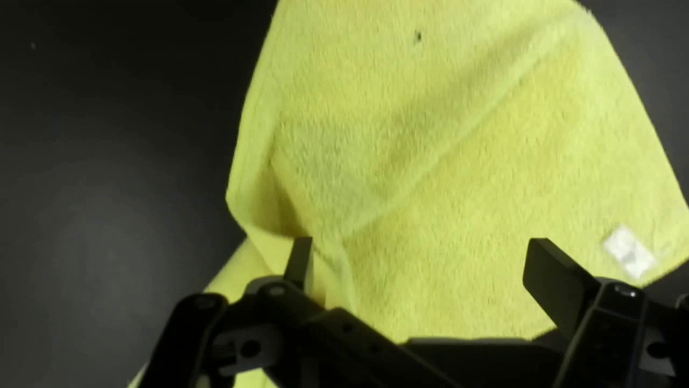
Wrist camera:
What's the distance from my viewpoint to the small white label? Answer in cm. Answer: 25.2 centimetres
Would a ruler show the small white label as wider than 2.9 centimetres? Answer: no
